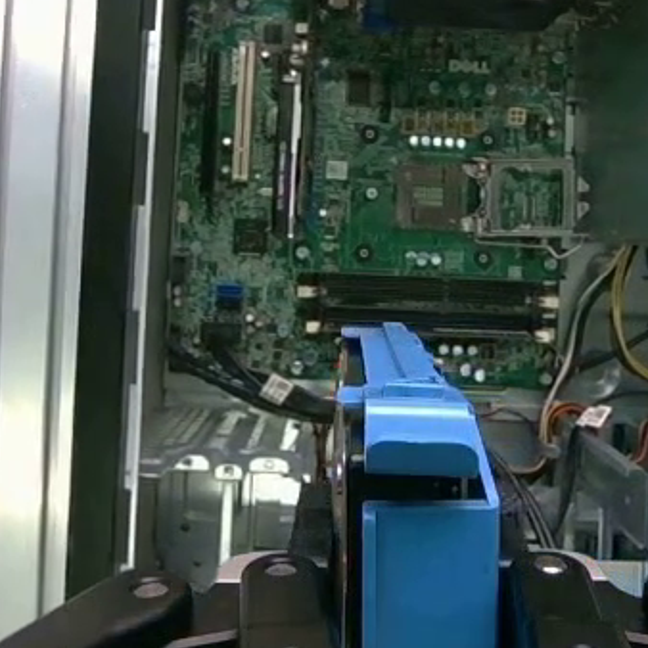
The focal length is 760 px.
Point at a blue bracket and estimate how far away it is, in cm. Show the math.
Location: (426, 549)
Edge pixels: (363, 506), (495, 494)
Size in the image = √((495 - 363)² + (506 - 494)²) = 133 px
Actual size ≈ 2.1 cm
Depth = focal length · actual size / size in the image = 760 · 2.1 / 133 = 12.0 cm
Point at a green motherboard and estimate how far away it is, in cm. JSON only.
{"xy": [376, 175], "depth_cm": 48.0}
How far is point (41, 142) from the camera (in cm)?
49.4
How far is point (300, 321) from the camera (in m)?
0.473
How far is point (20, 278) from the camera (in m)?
0.490
